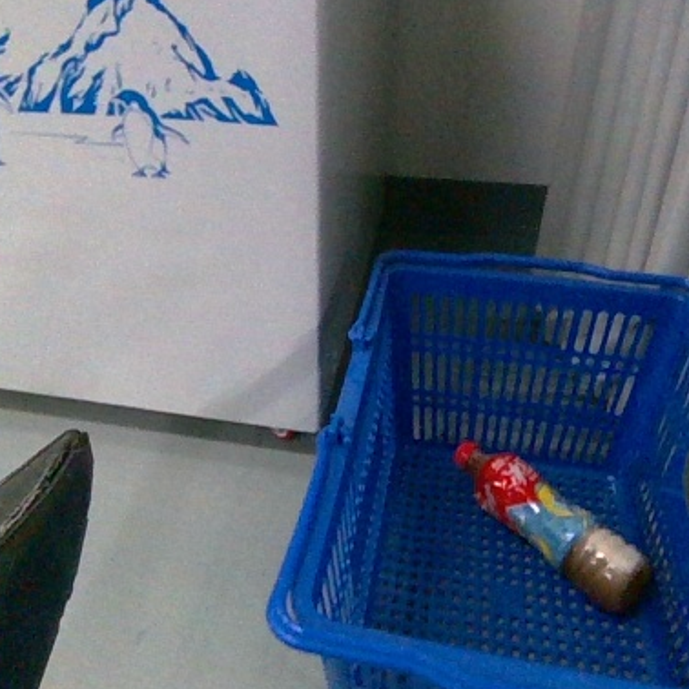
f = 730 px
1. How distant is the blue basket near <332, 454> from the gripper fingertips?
16.7 in from the fingertips.
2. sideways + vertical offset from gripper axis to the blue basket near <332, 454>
It's 0.1 in to the left and 11.3 in down in the gripper's frame.
